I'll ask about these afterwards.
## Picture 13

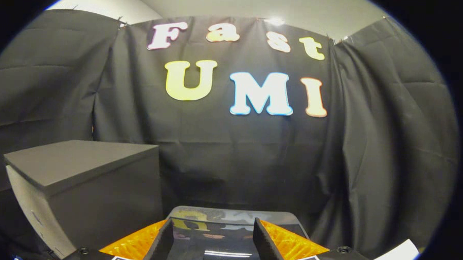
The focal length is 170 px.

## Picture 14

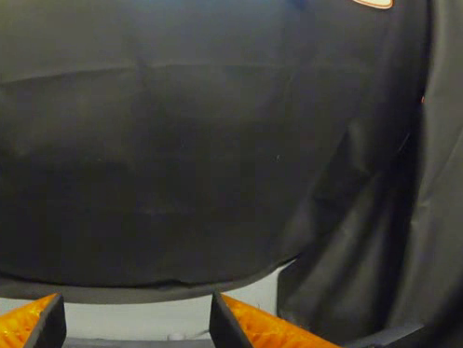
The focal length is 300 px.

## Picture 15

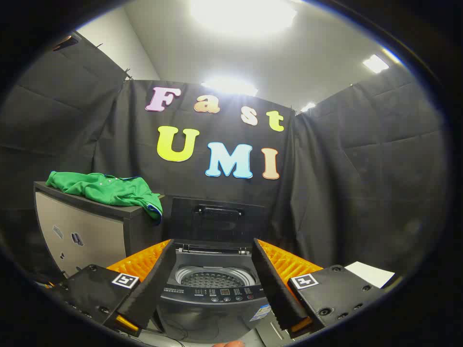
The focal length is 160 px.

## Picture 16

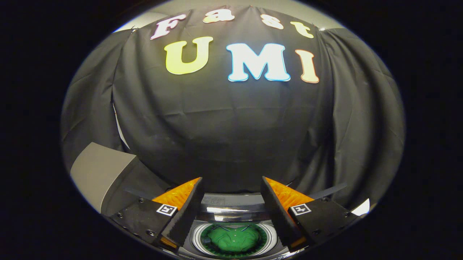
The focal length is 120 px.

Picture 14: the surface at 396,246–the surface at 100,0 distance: 100.0 cm.
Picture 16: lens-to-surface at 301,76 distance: 59.7 cm.
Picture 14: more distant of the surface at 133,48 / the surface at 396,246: The surface at 396,246.
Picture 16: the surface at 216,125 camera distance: 72.8 cm.
